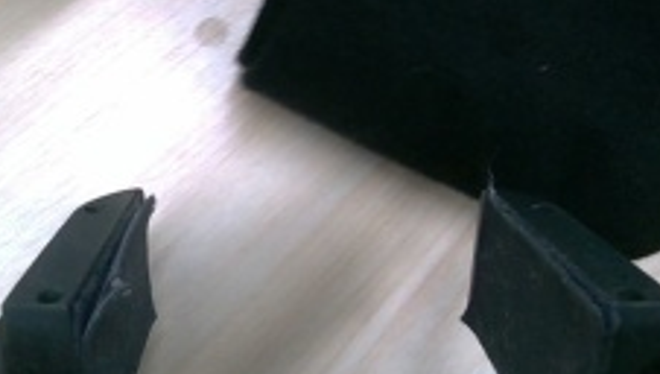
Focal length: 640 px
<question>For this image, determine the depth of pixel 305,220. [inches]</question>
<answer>around 5.0 inches</answer>
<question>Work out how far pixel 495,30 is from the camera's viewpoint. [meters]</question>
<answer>around 0.115 meters</answer>
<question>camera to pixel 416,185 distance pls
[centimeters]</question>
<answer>around 13.6 centimeters</answer>
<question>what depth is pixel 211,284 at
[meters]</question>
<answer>around 0.120 meters</answer>
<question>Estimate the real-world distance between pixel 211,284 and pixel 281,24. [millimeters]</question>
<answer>around 50 millimeters</answer>
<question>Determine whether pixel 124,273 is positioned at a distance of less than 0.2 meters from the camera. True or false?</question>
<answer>true</answer>
